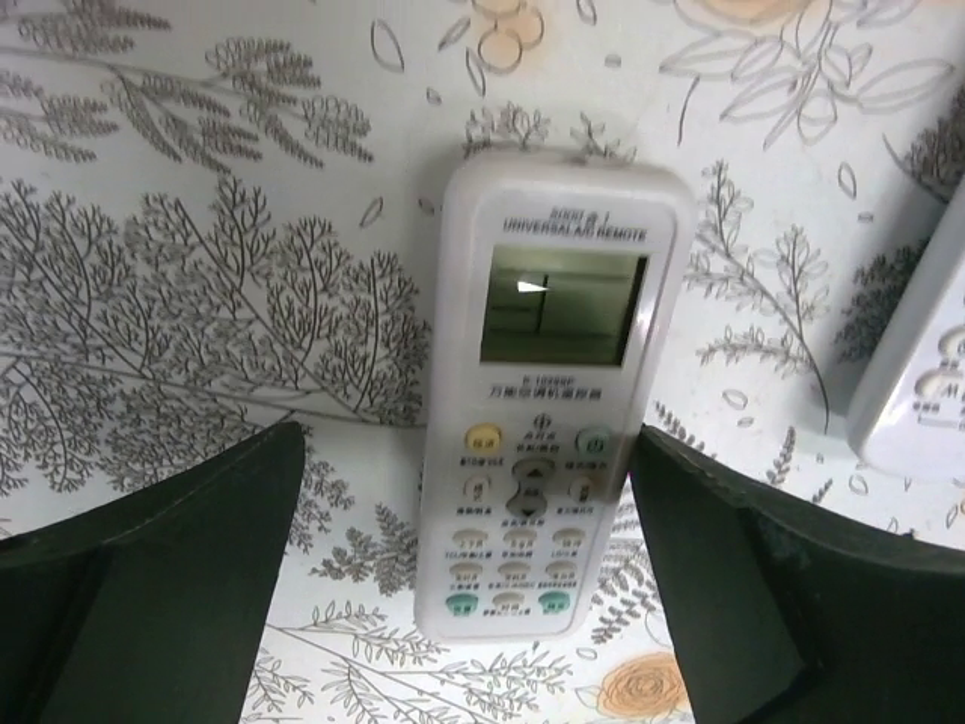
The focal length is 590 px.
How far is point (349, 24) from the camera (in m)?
0.109
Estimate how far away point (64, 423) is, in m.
0.142
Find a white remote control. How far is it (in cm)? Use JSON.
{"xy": [564, 252], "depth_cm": 11.4}
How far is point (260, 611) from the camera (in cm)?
12.2
